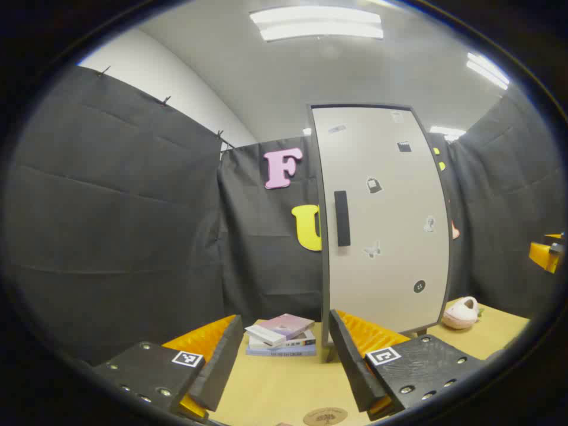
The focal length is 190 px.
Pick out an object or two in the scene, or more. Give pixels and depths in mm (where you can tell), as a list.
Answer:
- tall pale cabinet (384, 219): 452 mm
- table (281, 384)
- pink slipper (461, 312)
- dark vertical handle (342, 218): 460 mm
- round brown coaster (325, 416)

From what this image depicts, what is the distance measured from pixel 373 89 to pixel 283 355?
125.40 inches

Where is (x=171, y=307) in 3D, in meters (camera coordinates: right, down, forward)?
(-0.565, 0.545, 0.719)

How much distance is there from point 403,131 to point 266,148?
1.15m

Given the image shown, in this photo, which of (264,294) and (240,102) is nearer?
(264,294)

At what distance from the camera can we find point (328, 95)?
2.22 meters

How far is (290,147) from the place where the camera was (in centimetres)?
142.0

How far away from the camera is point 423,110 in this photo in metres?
1.91

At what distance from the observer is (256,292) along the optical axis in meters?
1.06

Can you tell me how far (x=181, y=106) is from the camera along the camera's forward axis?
57.25 inches

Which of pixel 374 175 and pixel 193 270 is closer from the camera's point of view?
pixel 374 175

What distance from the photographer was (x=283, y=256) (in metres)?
1.11

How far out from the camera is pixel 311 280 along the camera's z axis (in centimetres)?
102.7

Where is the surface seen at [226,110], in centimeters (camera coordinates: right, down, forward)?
(-86.5, -175.5, 238.0)

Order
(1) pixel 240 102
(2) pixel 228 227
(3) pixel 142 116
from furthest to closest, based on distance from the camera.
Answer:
(1) pixel 240 102, (2) pixel 228 227, (3) pixel 142 116

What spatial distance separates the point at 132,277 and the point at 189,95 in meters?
2.14

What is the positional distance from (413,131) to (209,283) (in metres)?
1.32

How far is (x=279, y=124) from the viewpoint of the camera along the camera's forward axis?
306.3 cm
